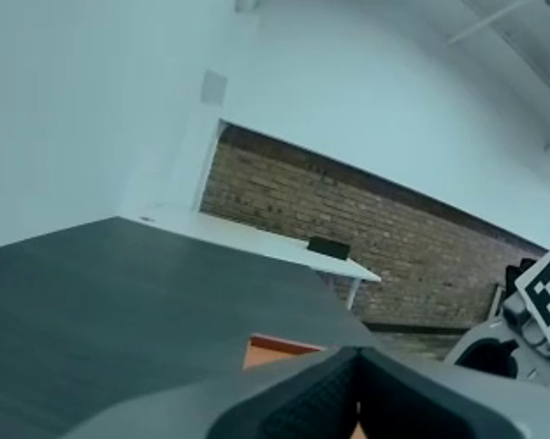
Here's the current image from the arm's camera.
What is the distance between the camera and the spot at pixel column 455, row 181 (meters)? about 1.97 metres
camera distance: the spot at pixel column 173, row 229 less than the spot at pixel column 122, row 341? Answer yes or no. no
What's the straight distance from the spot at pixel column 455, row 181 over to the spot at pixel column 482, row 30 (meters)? about 1.44 metres
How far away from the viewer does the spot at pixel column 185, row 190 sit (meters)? about 1.66 metres
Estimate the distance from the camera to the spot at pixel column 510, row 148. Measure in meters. about 2.01 metres
